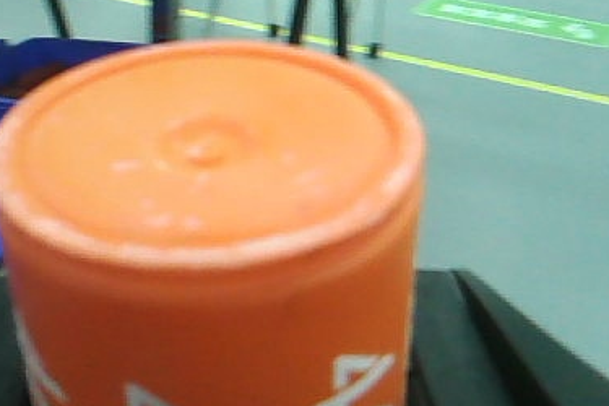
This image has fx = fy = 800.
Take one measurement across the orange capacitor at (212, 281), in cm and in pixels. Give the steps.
Actual size ≈ 4.1 cm
Edges: (8, 281), (414, 281)
Size in the image = 414 - 8 = 406 px
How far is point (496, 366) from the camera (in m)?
0.12
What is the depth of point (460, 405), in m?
0.09
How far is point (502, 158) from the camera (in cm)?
292.4
